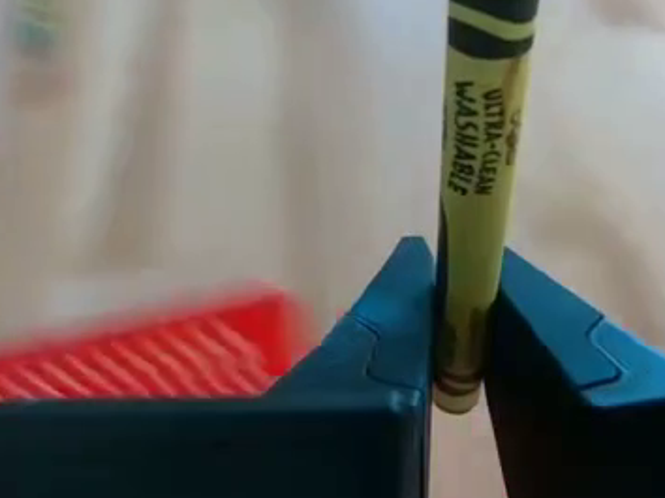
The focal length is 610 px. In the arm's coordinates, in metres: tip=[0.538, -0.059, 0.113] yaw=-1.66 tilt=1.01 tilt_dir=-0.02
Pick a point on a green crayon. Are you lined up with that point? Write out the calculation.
Green crayon: pixel (481, 117)
Spot straight below the gripper: (466, 276)
Offset right in the image ≈ 0.003 m
Offset up in the image ≈ -0.007 m (measured parallel to the ground, though from here the point appears above the landing spot)
Image right, in the arm's axes = (cos(yaw), sin(yaw)) = (cos(-1.66), sin(-1.66)) = (-0.089, -0.996)
Image up, in the arm's axes = (-sin(yaw), cos(yaw)) = (0.996, -0.089)
Move = offset right × image right + offset up × image up = 0.003 × (-0.089, -0.996) + (-0.007) × (0.996, -0.089) = (-0.007, -0.002) m
New position = tip + move = (0.538, -0.059) + (-0.007, -0.002) = (0.531, -0.061) m
Distance to move = √((-0.007)² + (-0.002)²) = 0.007 m
Lined up (within 0.02 m)? 0.007 < 0.02, so yes
